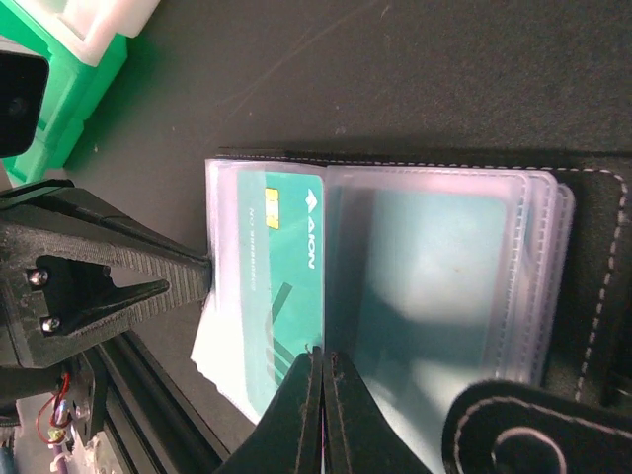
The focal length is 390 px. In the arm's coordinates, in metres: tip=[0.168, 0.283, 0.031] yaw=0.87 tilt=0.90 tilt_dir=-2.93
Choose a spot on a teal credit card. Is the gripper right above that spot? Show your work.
Teal credit card: pixel (281, 267)
Going straight down, the gripper lands at: (363, 360)
Offset right in the image ≈ -0.024 m
Offset up in the image ≈ 0.025 m
Image right, in the arm's axes = (cos(yaw), sin(yaw)) = (cos(0.87), sin(0.87)) = (0.645, 0.764)
Image up, in the arm's axes = (-sin(yaw), cos(yaw)) = (-0.764, 0.645)
Move = offset right × image right + offset up × image up = -0.024 × (0.645, 0.764) + 0.025 × (-0.764, 0.645) = (-0.035, -0.002) m
Goal = tip + move = (0.168, 0.283) + (-0.035, -0.002) = (0.133, 0.281) m
Distance to move = √((-0.035)² + (-0.002)²) = 0.035 m
Lined up (within 0.02 m)? 0.035 ≥ 0.02, so no
